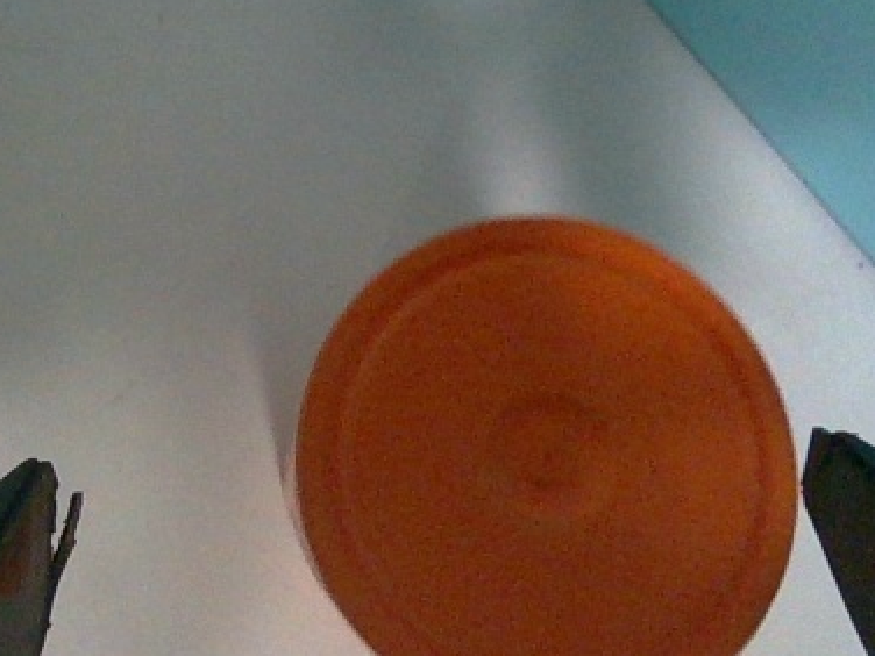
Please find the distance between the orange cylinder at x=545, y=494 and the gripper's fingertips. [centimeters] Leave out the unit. 2
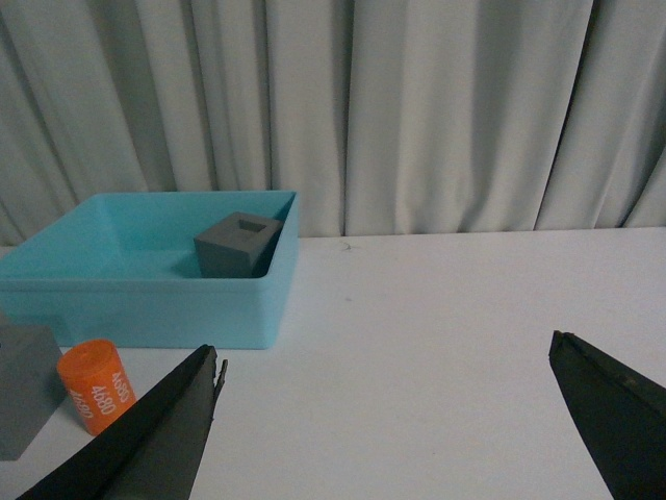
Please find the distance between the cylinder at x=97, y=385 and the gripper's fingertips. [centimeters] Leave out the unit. 34
